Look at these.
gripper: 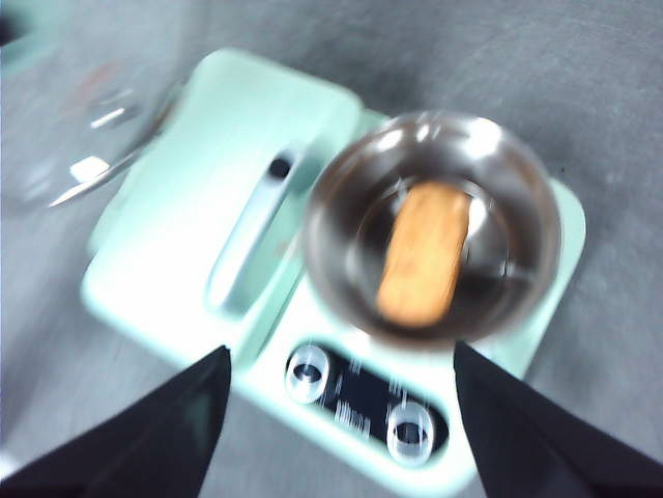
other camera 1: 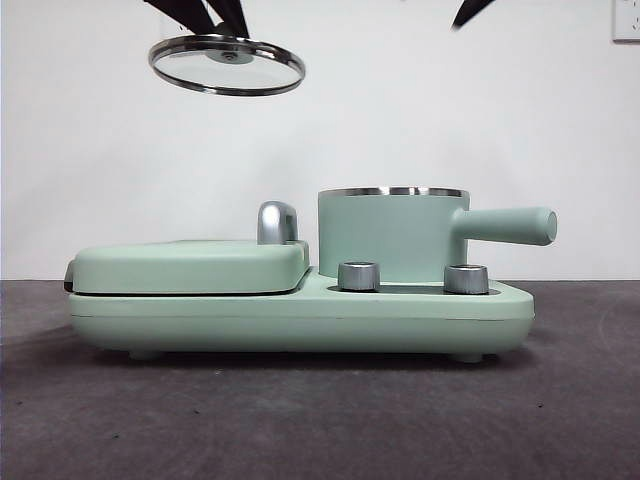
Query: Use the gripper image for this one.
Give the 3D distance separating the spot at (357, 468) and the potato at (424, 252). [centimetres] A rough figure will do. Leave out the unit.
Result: 23
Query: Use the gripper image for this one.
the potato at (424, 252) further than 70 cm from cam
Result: no
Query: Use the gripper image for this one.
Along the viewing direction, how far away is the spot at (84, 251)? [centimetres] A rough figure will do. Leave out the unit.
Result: 51
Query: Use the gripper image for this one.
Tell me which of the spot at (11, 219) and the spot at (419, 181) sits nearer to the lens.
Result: spot at (419, 181)
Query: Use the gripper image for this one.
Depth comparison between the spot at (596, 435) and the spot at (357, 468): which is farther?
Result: spot at (357, 468)
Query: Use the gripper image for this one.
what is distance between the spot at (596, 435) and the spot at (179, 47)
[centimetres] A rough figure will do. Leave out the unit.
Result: 57
